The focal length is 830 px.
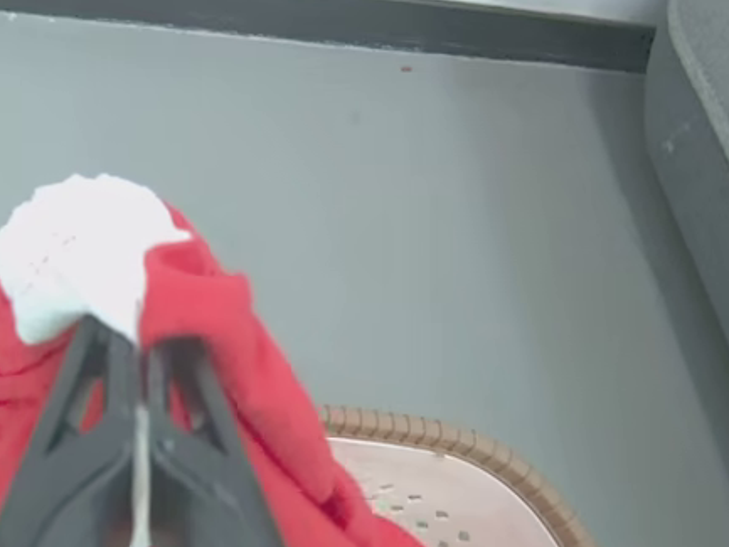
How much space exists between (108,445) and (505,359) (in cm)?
49.3

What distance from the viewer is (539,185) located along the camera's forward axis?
2.116ft

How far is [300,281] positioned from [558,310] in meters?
0.184

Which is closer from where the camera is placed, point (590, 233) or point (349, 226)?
point (349, 226)

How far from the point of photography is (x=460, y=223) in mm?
596

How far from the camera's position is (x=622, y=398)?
58.2 cm

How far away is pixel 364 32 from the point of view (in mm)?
626

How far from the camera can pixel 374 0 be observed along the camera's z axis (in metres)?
0.604

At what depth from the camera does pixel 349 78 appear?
0.619m

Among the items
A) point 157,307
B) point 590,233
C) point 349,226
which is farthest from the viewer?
point 590,233

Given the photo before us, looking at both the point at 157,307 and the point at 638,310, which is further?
the point at 638,310

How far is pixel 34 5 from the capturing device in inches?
20.35

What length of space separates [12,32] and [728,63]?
451mm

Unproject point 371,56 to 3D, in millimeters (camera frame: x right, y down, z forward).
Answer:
(4, -165, 639)

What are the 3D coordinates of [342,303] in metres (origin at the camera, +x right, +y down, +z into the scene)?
(-0.014, 0.019, 0.522)

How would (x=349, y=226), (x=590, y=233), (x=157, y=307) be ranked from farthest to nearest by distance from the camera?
1. (x=590, y=233)
2. (x=349, y=226)
3. (x=157, y=307)

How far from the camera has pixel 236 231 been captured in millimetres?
512

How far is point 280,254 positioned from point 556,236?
212mm

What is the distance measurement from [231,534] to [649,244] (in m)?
0.629

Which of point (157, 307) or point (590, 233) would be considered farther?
point (590, 233)

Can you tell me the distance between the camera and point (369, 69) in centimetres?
63.1

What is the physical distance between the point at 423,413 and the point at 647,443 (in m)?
0.155

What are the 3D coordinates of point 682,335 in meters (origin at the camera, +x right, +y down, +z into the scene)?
(0.213, 0.044, 0.631)
